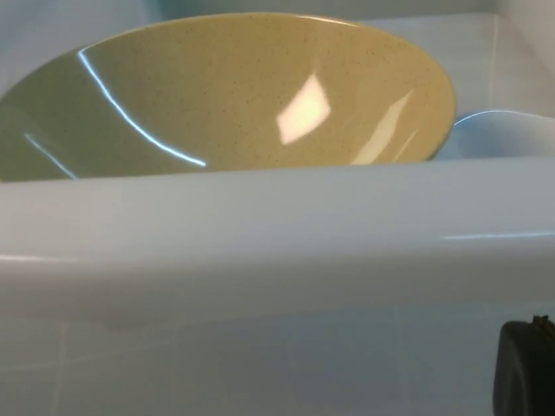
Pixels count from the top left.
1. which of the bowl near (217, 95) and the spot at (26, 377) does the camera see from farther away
bowl near (217, 95)
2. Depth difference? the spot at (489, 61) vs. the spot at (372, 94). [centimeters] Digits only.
15.1
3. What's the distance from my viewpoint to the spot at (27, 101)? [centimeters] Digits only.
31.7
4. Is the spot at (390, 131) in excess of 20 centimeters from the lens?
Yes
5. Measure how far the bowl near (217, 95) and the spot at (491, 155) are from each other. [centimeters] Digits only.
17.9
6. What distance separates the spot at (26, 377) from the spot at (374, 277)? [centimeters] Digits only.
12.9
